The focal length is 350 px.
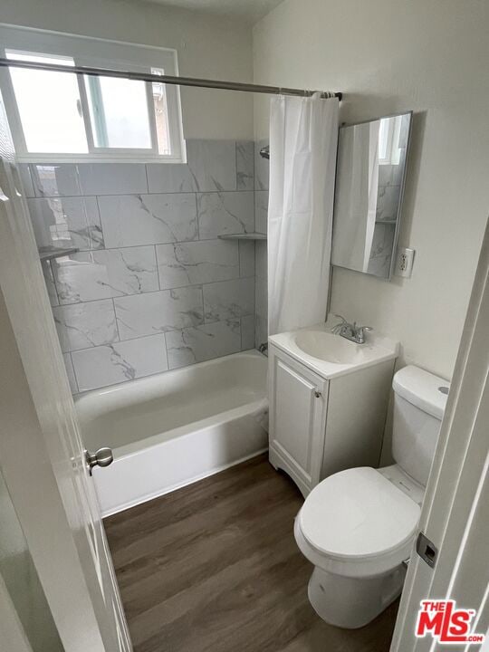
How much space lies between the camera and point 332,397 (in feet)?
5.16

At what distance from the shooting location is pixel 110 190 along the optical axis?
6.85 ft

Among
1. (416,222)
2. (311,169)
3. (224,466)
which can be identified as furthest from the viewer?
(224,466)

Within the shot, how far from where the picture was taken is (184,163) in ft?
7.32

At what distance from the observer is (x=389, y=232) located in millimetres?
1599

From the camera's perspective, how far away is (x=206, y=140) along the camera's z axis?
88.7 inches

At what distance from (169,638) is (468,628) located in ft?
4.08

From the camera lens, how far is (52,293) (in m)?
2.09

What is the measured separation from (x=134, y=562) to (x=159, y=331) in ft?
4.51

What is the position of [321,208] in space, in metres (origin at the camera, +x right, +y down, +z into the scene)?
(0.41, -0.62, 1.85)

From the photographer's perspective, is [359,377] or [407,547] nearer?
[407,547]

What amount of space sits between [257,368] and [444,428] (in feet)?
7.28

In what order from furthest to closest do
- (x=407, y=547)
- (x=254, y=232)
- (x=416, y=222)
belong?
1. (x=254, y=232)
2. (x=416, y=222)
3. (x=407, y=547)

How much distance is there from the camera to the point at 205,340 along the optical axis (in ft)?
8.82

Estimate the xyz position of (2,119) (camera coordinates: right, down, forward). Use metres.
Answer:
(-0.42, -0.36, 0.61)

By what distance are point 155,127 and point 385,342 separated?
1890 millimetres

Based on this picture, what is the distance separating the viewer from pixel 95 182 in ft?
6.68

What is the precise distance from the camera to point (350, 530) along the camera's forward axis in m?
1.26

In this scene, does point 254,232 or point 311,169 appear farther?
point 254,232

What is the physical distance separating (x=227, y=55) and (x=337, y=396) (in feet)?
7.13

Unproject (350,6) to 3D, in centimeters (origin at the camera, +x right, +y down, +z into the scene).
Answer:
(47, -142, 156)

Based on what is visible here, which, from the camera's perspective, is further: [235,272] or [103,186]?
[235,272]

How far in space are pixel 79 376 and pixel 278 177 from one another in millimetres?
1752
